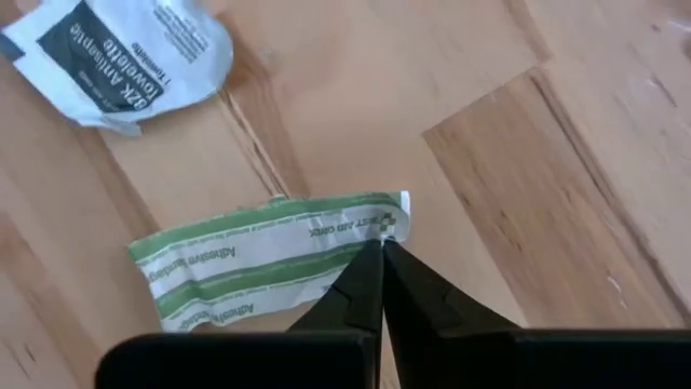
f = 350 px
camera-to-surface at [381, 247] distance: 9.9cm
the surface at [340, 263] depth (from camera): 10.8cm
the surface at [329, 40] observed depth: 10.0cm
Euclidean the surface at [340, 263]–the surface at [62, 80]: 10.1cm
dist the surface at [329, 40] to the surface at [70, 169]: 9.1cm
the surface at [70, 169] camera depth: 11.0cm
